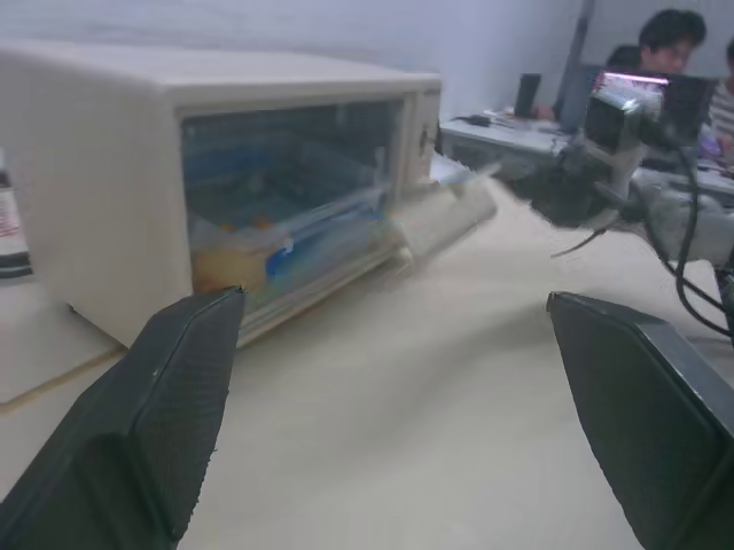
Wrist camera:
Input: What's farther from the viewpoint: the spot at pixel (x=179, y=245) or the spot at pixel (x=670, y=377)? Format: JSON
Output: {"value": "spot at pixel (x=179, y=245)"}
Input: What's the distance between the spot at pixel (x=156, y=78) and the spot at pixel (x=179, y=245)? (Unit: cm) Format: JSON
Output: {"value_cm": 7.8}
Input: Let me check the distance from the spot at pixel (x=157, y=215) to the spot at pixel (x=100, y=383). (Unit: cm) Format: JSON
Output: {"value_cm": 17.6}
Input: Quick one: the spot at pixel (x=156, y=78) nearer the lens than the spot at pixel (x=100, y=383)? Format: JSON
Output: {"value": false}
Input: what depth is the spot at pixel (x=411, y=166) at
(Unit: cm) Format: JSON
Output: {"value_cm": 40.4}
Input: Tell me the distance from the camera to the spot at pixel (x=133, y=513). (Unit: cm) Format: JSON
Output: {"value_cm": 6.2}
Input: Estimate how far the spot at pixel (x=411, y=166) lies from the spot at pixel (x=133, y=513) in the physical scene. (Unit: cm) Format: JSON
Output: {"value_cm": 37.3}
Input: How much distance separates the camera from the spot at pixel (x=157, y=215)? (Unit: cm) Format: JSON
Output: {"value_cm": 22.2}
